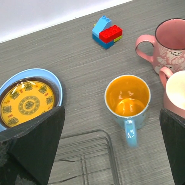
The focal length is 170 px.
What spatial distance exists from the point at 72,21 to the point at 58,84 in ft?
0.859

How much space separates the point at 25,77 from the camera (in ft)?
1.614

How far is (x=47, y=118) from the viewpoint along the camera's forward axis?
0.120 m

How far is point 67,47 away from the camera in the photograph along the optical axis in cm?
54.2

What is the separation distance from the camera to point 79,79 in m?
0.479

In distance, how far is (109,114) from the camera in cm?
41.2

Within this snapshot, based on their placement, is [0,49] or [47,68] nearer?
[47,68]

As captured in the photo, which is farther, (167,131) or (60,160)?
(60,160)

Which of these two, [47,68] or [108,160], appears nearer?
[108,160]

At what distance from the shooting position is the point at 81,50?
522 millimetres

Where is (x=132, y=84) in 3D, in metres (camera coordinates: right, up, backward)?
(0.081, 0.017, -0.329)

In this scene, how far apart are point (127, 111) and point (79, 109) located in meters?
0.129

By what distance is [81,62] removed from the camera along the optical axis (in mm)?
503

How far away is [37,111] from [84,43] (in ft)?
0.814

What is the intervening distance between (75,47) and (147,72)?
0.787 ft

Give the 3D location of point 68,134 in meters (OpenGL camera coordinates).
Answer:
(-0.057, -0.103, -0.420)

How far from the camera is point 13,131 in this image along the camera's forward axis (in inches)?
3.75
